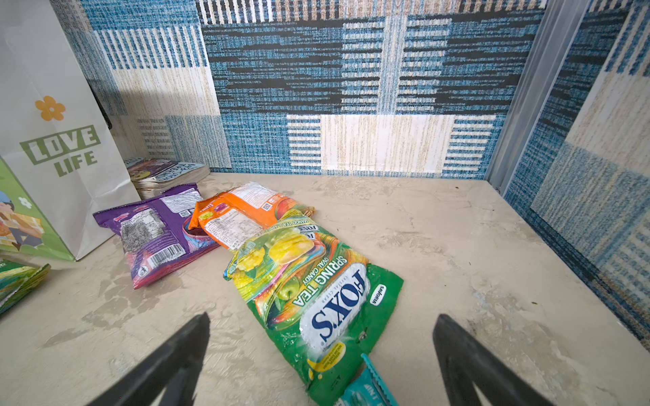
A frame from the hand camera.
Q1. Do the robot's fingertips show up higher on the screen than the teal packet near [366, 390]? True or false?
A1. true

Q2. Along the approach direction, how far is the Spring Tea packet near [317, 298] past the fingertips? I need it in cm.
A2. 8.7

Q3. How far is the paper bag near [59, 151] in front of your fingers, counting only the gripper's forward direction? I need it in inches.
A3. 8.2

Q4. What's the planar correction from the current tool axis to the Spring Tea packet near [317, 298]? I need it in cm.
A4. 0.2 left and 8.1 down

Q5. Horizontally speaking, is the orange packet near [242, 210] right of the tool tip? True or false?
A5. false

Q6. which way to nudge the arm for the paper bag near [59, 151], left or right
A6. left

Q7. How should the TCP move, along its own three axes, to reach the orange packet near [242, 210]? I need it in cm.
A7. 10.8 left, 7.0 down and 22.1 forward

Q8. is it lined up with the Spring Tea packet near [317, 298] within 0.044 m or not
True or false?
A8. false

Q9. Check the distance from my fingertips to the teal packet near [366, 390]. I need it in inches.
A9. 4.1

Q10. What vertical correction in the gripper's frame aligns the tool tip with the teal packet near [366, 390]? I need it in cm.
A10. 9.6 down

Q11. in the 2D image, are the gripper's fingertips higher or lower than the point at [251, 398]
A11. higher

